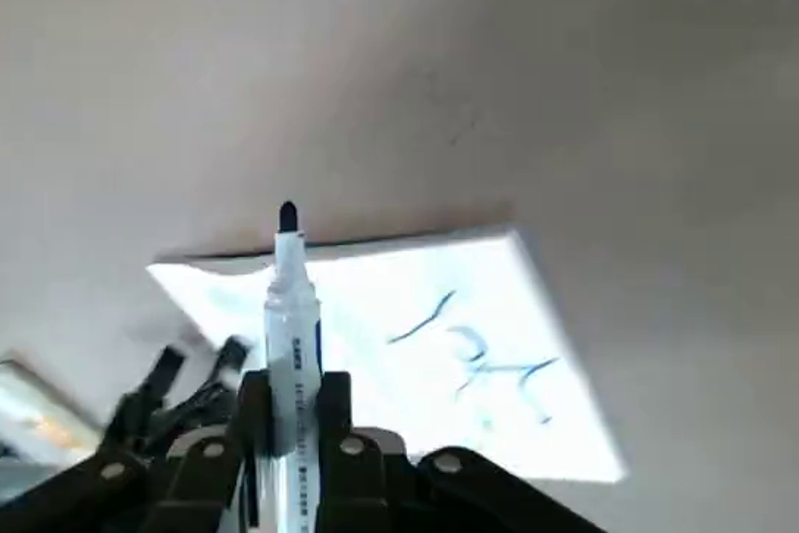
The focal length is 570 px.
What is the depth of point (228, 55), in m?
0.271
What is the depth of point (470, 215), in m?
0.271
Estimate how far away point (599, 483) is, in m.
0.374
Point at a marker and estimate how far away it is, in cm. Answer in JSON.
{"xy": [293, 309], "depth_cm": 13.6}
